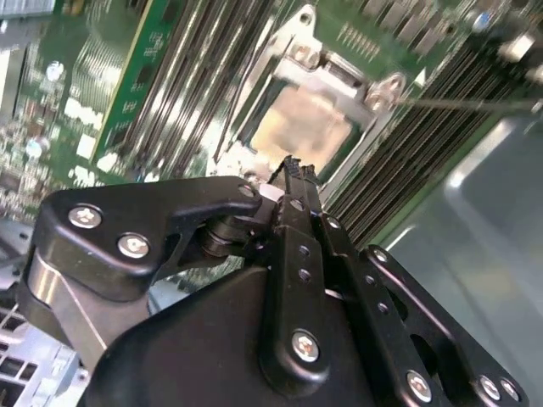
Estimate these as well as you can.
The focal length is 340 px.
From where the camera is, is the cpu cover seen at [335, 76] the more distant one compared to pixel [385, 173]? No.
Which object has the greater depth, pixel [353, 87] or pixel [19, 225]? Pixel [19, 225].
How far back from the lens is the thin metal locking lever seen at [467, 103]? Approximately 175 millimetres.
Camera-wise, pixel [114, 254] or pixel [88, 47], which is closer? Pixel [114, 254].
Which one is more distant from the lens: pixel [299, 86] or pixel [333, 218]? Pixel [299, 86].
